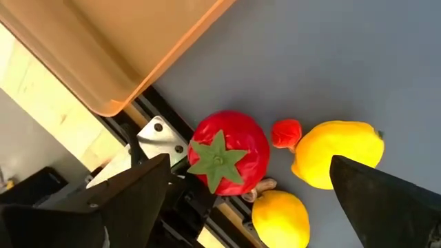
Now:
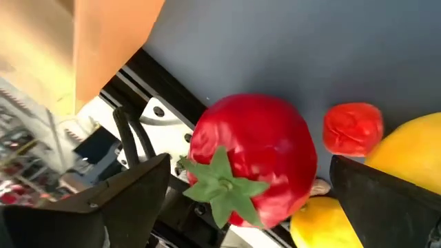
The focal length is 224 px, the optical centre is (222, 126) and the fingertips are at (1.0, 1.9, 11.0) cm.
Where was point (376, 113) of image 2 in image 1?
[298, 124]
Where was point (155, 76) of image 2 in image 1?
[159, 105]
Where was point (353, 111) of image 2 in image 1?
[287, 123]
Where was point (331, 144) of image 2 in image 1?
[276, 142]
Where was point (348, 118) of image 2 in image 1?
[284, 127]
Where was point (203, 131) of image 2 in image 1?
[205, 127]
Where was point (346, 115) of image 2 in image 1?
[284, 125]
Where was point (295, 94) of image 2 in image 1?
[253, 114]
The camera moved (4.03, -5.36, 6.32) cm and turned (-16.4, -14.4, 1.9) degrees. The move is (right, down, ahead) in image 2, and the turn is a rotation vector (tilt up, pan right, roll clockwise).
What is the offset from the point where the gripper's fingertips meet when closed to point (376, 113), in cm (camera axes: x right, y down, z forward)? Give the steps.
Match in image 1: (298, 124)
Lens distortion: small
Without the rotation = (298, 124) rotated by (16.4, 14.4, -1.9) degrees = (373, 49)
Disparity in y = 49 - 113 = -64 px
Pixels from centre = 49 - 126 = -77 px
Depth = (focal length × move down - pixels from centre × move ahead) / disparity = (224 × (-5.36) - (-77) × 6.32) / (-64) = (-1200.64 - (-486.64)) / (-64) = -714 / (-64) = 11.2 cm
Right of the camera = (x - centre x) × depth / focal length = (376 - 222) × 11.2 / 224 = 7.7 cm
Down from the camera = (y - centre y) × depth / focal length = (113 - 126) × 11.2 / 224 = -0.7 cm
Offset = (right, down, depth) - fingertips = (7.7, -0.7, 11.2) - (1.0, 1.9, 11.0) = (6.7, -2.6, 0.2) cm
Between the fingers? no
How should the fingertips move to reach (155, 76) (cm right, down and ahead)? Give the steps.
Match in image 1: (159, 105)
Lens distortion: small
Without the rotation = (159, 105) rotated by (16.4, 14.4, -1.9) degrees = (213, 40)
Disparity in x = 213 - 155 = 58 px
Pixels from centre = 213 - 222 = -9 px
Depth = (focal length × move right - pixels from centre × move ahead) / disparity = (224 × 4.03 - (-9) × 6.32) / 58 = (902.72 - (-56.88)) / 58 = 959.6 / 58 = 16.5 cm
Right of the camera = (x - centre x) × depth / focal length = (155 - 222) × 16.5 / 224 = -4.9 cm
Down from the camera = (y - centre y) × depth / focal length = (76 - 126) × 16.5 / 224 = -3.7 cm
Offset = (right, down, depth) - fingertips = (-4.9, -3.7, 16.5) - (1.0, 1.9, 11.0) = (-5.9, -5.6, 5.5) cm
Between the fingers? no
